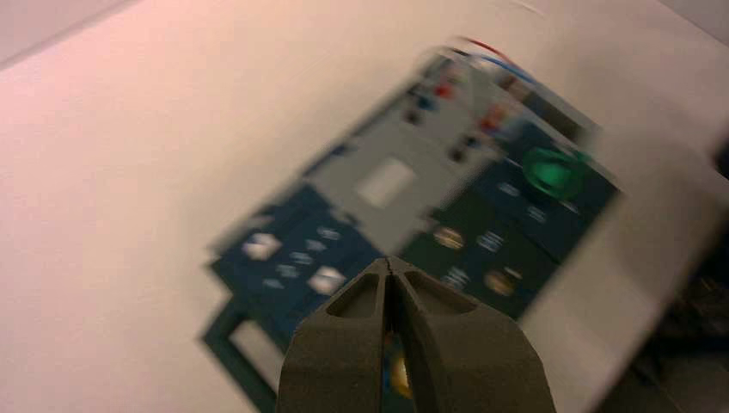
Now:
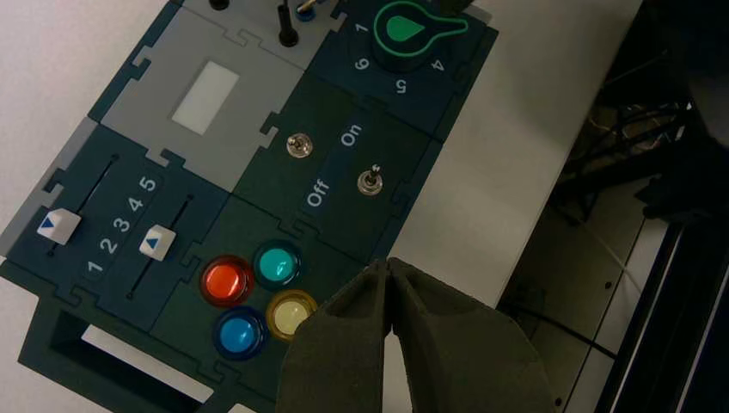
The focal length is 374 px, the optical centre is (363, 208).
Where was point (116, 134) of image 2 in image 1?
[316, 191]
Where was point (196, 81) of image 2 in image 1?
[382, 169]
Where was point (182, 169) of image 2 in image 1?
[353, 229]
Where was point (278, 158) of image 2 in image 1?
[430, 243]
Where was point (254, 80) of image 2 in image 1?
[424, 179]
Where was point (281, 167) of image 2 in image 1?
[431, 250]
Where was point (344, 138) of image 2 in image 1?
[482, 241]
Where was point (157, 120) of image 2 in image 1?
[348, 189]
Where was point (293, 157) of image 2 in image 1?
[442, 245]
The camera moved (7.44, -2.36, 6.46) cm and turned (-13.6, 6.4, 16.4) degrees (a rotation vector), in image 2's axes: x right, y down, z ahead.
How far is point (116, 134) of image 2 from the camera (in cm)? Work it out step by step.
Same point in image 1: (316, 191)
Lens distortion: small
With the camera's turn undone = (316, 191) rotated by (13.6, -6.4, -16.4) degrees = (254, 120)
Shift in x = 254 − 116 = 138 px
Pixels from centre = 254 − 363 = -109 px
Depth = (focal length × move right − pixels from centre × move ahead) / shift = (374 × 7.44 − (-109) × 6.46) / 138 = (2782.56 − (-704.14)) / 138 = 3486.7 / 138 = 25.3 cm
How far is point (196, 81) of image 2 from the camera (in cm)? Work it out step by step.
Same point in image 1: (382, 169)
Lens distortion: small
With the camera's turn undone = (382, 169) rotated by (13.6, -6.4, -16.4) degrees = (315, 78)
Shift in x = 315 − 196 = 119 px
Pixels from centre = 315 − 363 = -48 px
Depth = (focal length × move right − pixels from centre × move ahead) / shift = (374 × 7.44 − (-48) × 6.46) / 119 = (2782.56 − (-310.08)) / 119 = 3092.64 / 119 = 26.0 cm
